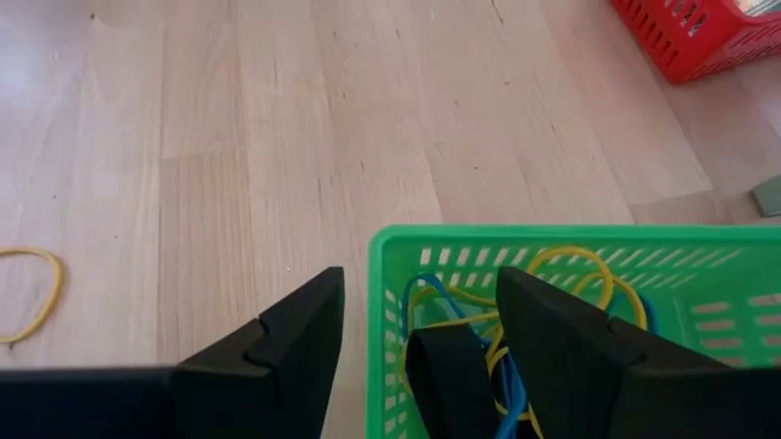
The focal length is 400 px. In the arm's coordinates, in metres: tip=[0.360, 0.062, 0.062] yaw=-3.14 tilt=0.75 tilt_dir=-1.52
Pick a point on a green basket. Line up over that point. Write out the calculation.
Green basket: pixel (574, 264)
Spot straight below the gripper: (420, 321)
Error right in the picture ~ 0.058 m
Error up in the picture ~ 0.017 m
Picture right, in the arm's axes = (cos(yaw), sin(yaw)) = (cos(-3.14), sin(-3.14)) = (-1.000, -0.002)
Picture up, in the arm's axes = (-sin(yaw), cos(yaw)) = (0.002, -1.000)
Move = error right * picture right + error up * picture up = 0.058 * (-1.000, -0.002) + 0.017 * (0.002, -1.000) = (-0.058, -0.017) m
Target = tip + move = (0.360, 0.062) + (-0.058, -0.017) = (0.302, 0.045) m
Length of the move = sqrt((-0.058)**2 + (-0.017)**2) = 0.060 m
Already lined up (within 0.02 m)? 0.060 >= 0.02, so no
